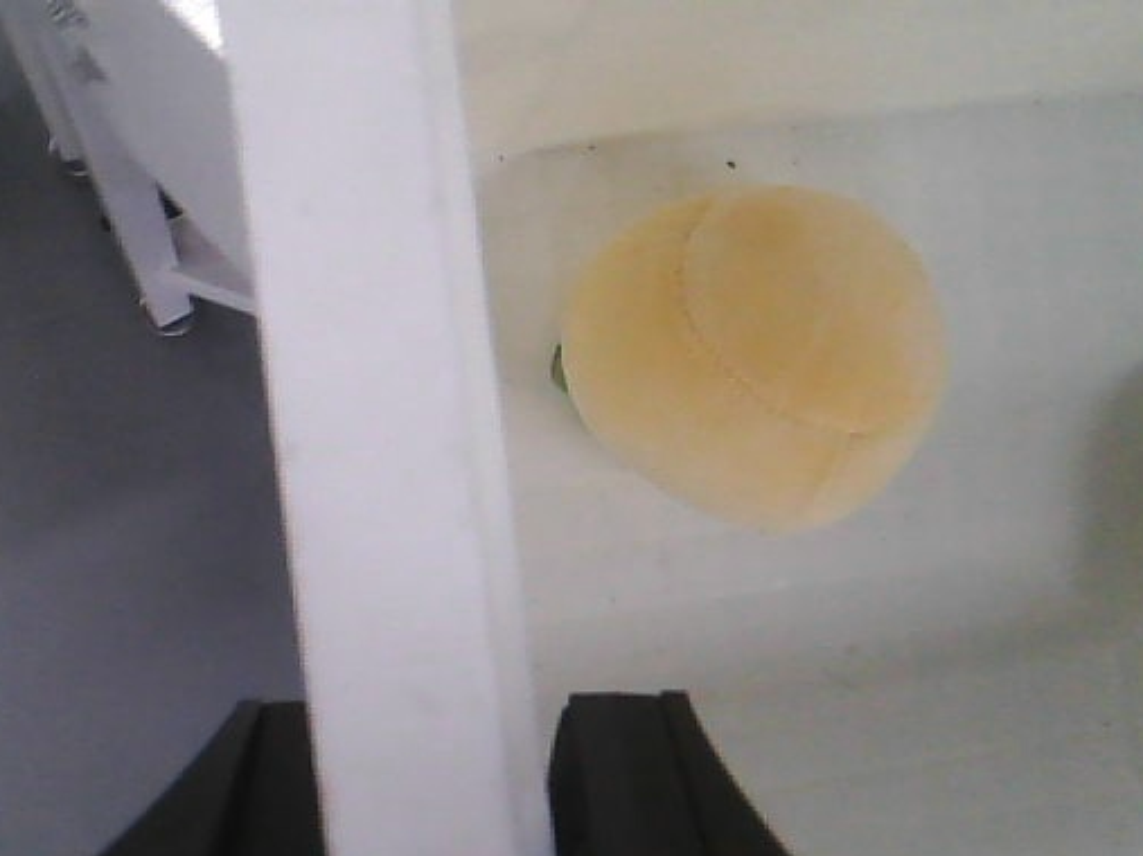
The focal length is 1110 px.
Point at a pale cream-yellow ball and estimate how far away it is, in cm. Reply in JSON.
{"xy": [756, 336], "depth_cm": 25.4}
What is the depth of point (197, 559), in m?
1.15
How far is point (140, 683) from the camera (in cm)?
111.0
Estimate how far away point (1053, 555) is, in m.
0.34
